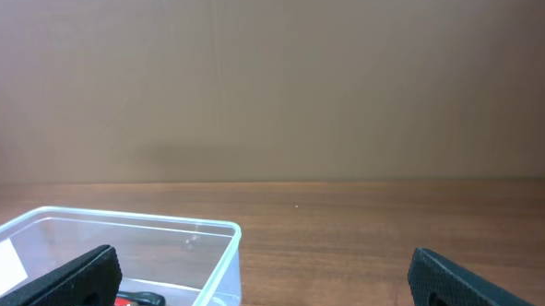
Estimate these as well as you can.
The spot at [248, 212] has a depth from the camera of 54.8 centimeters.
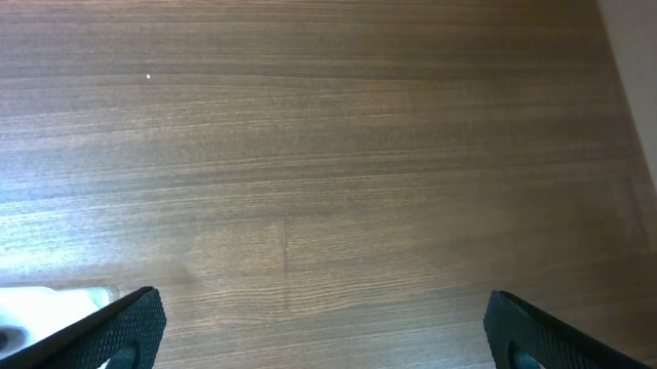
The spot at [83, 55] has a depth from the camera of 36.5 centimeters.
